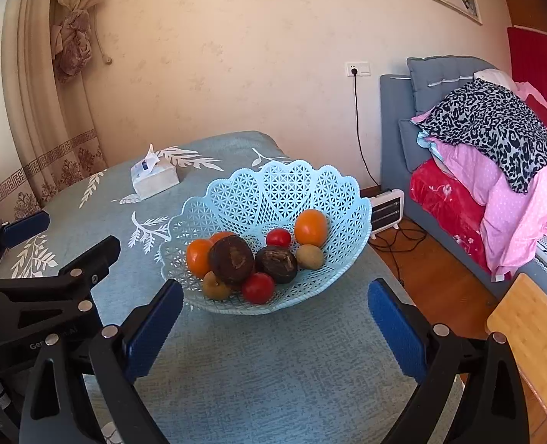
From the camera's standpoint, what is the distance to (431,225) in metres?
1.163

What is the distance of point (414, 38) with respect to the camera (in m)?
1.045

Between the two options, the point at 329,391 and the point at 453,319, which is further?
the point at 453,319

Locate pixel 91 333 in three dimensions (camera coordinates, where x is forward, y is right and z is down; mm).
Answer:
(73, -81, 50)

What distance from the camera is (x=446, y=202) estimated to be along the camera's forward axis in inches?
38.80

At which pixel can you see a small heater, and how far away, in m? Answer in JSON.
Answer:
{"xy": [387, 210], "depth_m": 1.265}

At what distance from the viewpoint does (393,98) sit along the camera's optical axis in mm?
1188

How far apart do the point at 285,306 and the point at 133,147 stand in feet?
4.228

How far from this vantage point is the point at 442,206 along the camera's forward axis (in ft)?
3.351

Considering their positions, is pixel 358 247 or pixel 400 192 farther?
pixel 400 192

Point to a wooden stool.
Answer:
(533,345)

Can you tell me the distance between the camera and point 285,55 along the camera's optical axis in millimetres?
1032

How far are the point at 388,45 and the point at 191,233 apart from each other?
1.630m

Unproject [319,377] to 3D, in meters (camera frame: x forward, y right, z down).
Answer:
(0.141, 0.033, 0.112)

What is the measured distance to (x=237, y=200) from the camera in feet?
1.034

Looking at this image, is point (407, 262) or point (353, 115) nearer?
point (407, 262)

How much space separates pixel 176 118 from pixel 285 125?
59.8cm

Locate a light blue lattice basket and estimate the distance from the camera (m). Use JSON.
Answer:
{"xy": [276, 187], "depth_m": 0.314}

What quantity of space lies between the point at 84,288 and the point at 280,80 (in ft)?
4.231

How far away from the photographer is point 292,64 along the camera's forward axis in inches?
41.95
